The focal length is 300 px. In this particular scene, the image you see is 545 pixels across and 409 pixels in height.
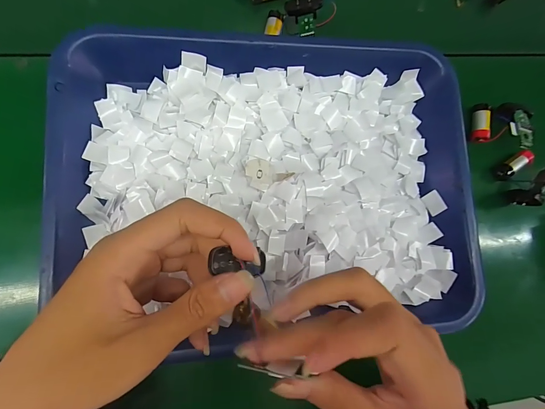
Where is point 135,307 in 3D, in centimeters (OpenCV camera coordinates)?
(-6.9, 5.2, 15.2)

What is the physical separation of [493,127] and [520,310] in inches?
7.14

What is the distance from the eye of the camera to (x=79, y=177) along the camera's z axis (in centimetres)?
22.7

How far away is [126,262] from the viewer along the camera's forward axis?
14.4 cm

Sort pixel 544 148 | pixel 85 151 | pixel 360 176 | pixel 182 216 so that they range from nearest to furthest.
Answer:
pixel 182 216 → pixel 85 151 → pixel 360 176 → pixel 544 148

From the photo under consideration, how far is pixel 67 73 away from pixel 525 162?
415 mm

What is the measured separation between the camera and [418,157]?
29.0cm

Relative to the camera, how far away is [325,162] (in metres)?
0.26

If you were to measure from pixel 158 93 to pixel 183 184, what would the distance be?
0.277ft

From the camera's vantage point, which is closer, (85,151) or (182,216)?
(182,216)

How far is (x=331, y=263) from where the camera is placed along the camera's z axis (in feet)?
0.83

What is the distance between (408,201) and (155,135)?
0.747 ft

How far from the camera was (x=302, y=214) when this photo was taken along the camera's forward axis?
0.26m

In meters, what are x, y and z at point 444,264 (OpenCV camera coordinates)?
(0.153, 0.053, 0.267)

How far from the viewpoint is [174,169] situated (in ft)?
0.80

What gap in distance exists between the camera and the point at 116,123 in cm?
24.8

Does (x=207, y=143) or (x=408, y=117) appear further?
(x=408, y=117)

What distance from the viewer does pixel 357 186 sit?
263 mm

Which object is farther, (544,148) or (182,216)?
(544,148)

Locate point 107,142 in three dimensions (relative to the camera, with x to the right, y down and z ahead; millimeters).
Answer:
(-130, -49, 237)

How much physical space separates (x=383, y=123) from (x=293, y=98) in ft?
0.29

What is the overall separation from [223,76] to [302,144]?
90 millimetres

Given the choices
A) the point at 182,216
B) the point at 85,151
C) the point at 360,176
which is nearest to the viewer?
the point at 182,216
